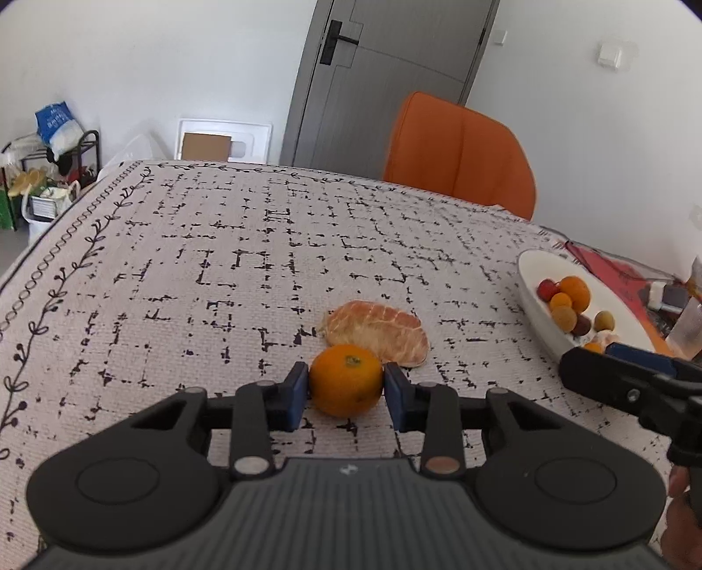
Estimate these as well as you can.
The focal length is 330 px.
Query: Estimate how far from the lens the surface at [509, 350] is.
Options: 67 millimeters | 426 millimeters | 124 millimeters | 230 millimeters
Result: 230 millimeters
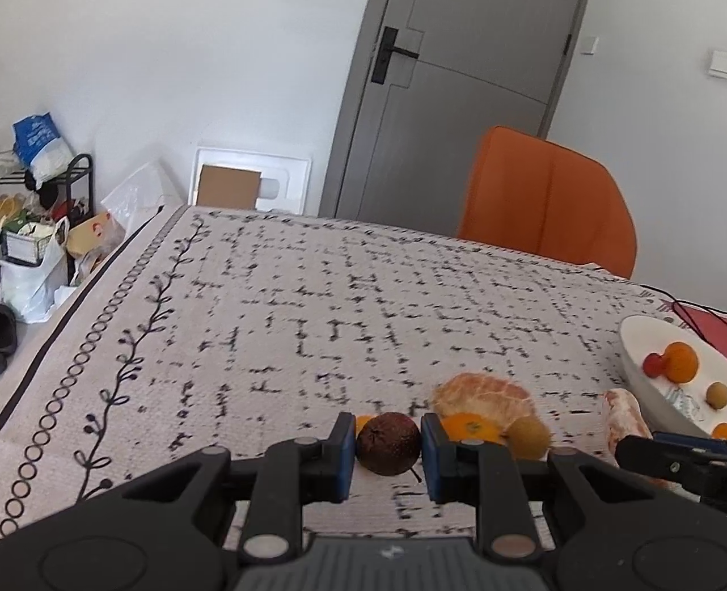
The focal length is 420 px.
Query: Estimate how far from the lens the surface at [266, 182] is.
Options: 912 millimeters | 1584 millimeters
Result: 1584 millimeters
